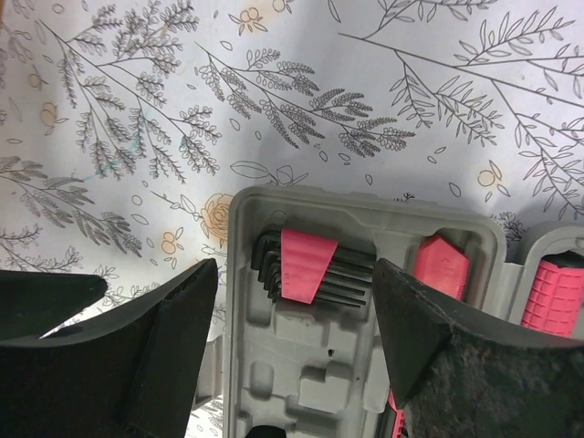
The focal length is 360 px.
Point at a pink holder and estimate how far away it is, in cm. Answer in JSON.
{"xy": [307, 253], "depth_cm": 17.6}
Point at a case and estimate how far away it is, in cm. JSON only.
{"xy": [305, 371], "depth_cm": 19.5}
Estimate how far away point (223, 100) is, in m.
0.178
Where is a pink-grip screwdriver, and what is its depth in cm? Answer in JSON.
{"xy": [557, 296], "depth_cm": 14.5}
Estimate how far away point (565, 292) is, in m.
0.144
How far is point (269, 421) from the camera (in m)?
0.214
